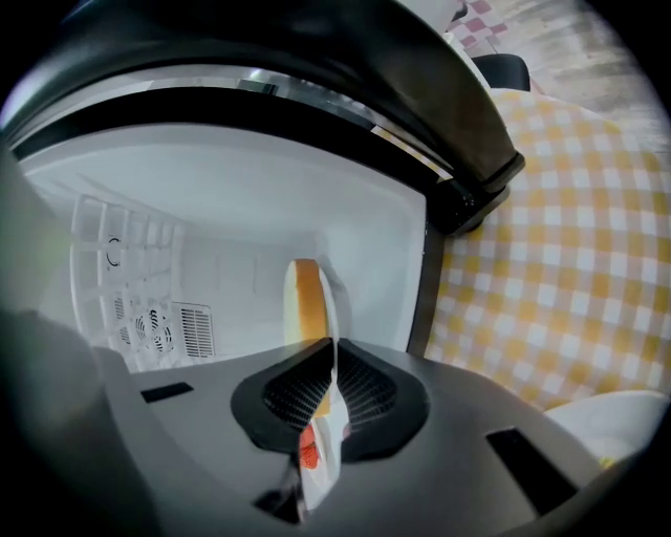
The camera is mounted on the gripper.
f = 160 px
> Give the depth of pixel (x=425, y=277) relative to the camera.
approx. 8 centimetres
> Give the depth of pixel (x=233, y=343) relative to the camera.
approx. 23 centimetres
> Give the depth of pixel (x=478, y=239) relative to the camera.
approx. 8 centimetres
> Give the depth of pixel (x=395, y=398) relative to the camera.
approx. 5 centimetres
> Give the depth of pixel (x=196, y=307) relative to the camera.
approx. 20 centimetres
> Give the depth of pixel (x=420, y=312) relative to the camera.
approx. 9 centimetres
